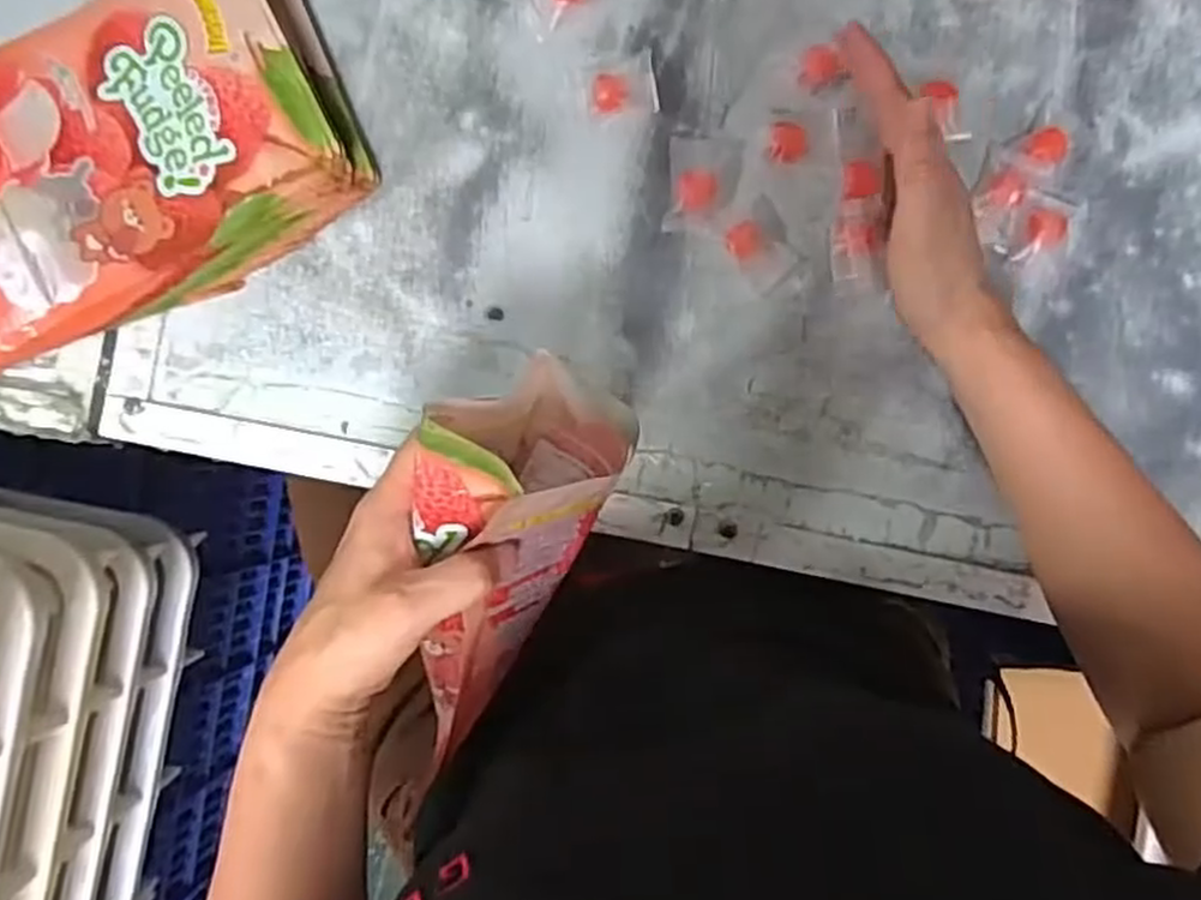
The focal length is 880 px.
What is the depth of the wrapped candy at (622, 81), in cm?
51.4
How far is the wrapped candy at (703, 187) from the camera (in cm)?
51.2
